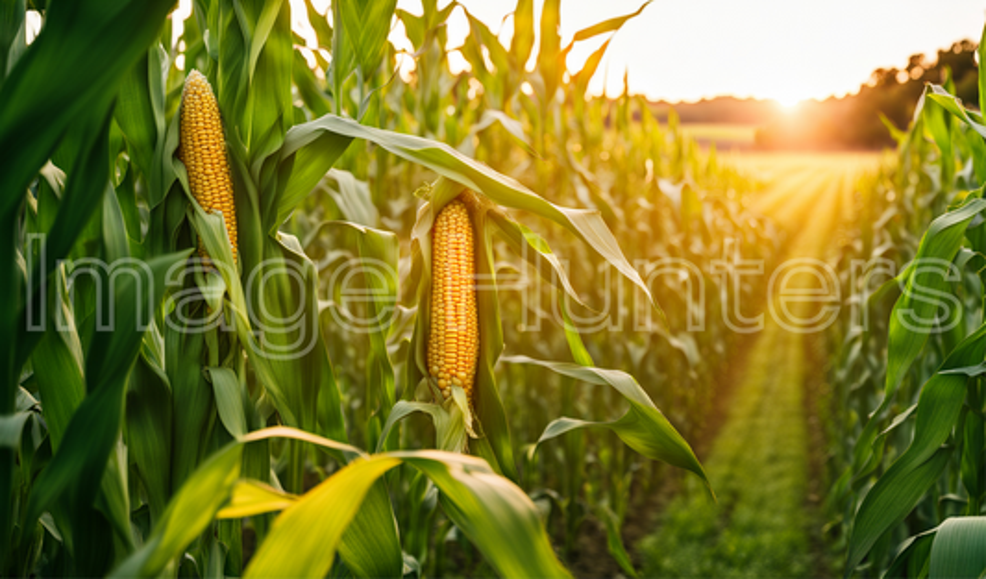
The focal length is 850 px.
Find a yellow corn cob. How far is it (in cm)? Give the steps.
Position in the image: (454, 302)
Edges: (450, 394), (452, 202)
Apparent size = sqrt((452 - 450)^2 + (394 - 202)^2) = 192 px
Real size ≈ 18.0 cm
Distance from the camera = focal length * real size / apparent size = 850 * 18.0 / 192 = 79.7 cm
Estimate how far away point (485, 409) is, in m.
0.799
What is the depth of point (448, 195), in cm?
79.3
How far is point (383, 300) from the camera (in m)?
0.817
